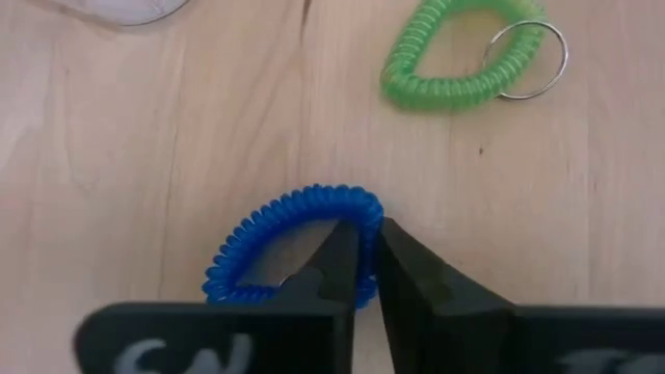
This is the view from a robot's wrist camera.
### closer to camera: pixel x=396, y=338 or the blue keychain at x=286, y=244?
pixel x=396, y=338

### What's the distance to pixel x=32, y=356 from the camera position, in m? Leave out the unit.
0.106

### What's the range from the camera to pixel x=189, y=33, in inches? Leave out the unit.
4.6

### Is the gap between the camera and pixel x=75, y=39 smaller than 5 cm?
no

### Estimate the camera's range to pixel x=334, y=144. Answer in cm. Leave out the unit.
11.2

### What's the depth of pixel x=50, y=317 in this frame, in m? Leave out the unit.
0.108

